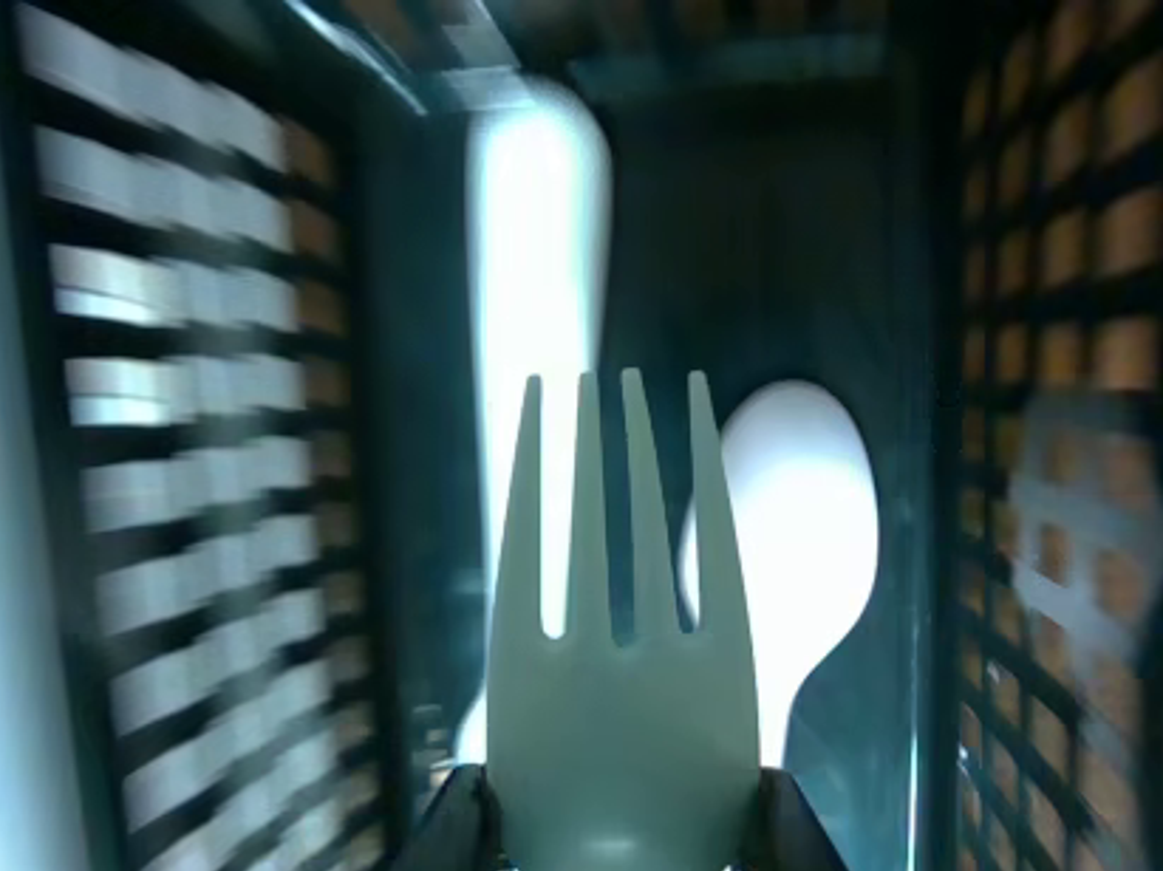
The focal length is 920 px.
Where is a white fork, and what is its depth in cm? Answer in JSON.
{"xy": [626, 745], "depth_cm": 8.7}
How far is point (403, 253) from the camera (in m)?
0.164
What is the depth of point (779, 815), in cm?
8.4
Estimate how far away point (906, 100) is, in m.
0.152
